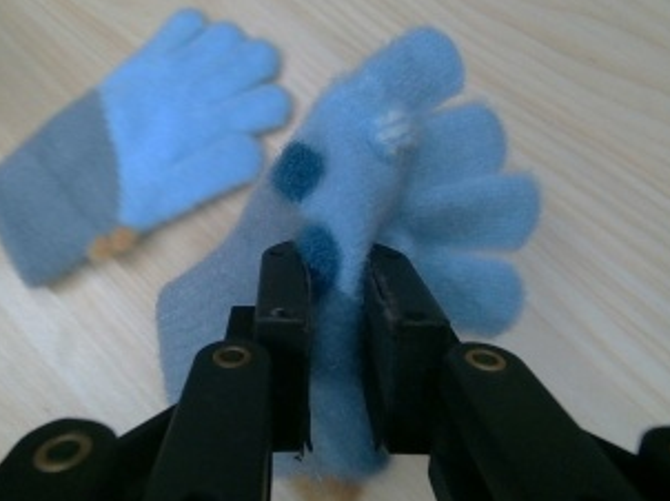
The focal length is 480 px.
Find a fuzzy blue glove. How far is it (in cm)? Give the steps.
Location: (149, 147)
Opposite edges: (13, 263), (272, 47)
Apparent span = √((272 - 13)² + (263 - 47)²) = 337 px
Actual span ≈ 13.7 cm
Distance = focal length × actual span / apparent span = 480 × 13.7 / 337 = 19.5 cm
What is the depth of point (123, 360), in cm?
18.5
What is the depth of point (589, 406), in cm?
16.7
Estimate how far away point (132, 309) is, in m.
0.190
